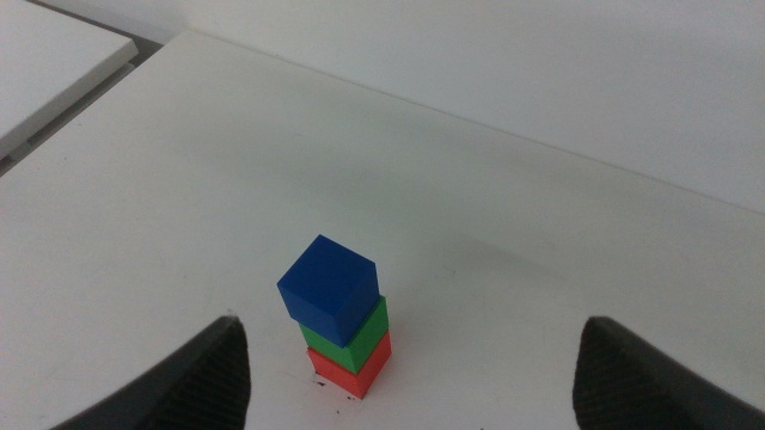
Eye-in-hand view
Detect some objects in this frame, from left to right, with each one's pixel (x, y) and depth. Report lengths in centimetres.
1. blue cube: [331, 288]; 36.7 cm
2. green cube: [353, 356]; 40.4 cm
3. red cube: [357, 385]; 44.1 cm

